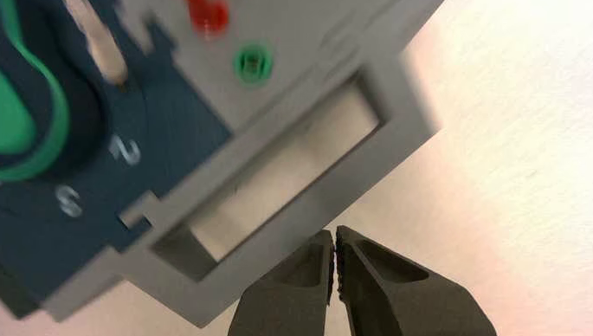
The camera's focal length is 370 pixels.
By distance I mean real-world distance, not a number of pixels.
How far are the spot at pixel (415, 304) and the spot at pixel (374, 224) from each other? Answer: Approximately 0.150 metres.
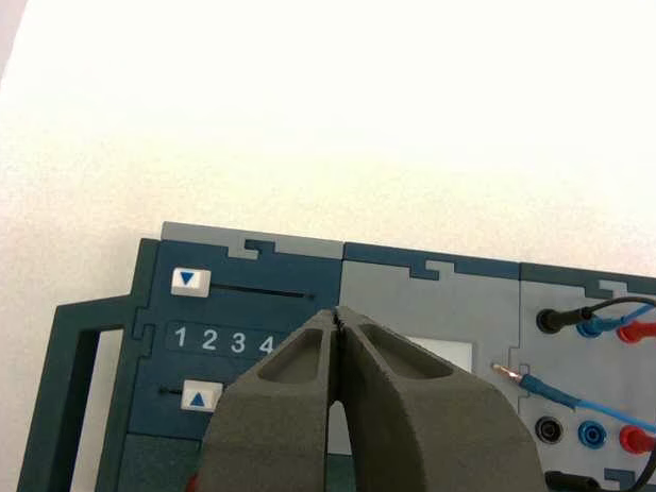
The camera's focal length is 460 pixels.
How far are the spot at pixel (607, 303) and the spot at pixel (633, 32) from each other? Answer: Approximately 0.294 metres.
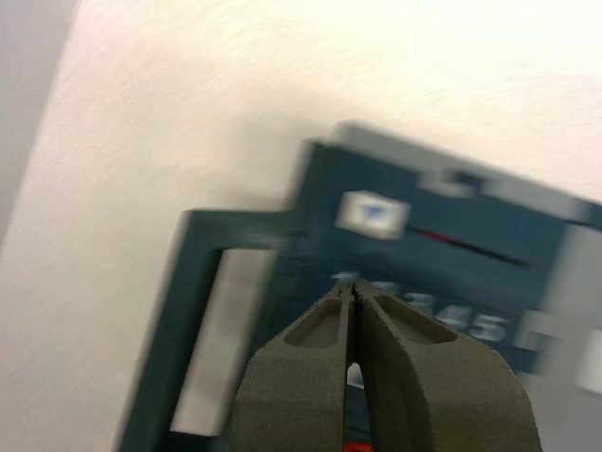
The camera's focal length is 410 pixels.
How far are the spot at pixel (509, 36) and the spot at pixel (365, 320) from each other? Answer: Approximately 0.221 metres.
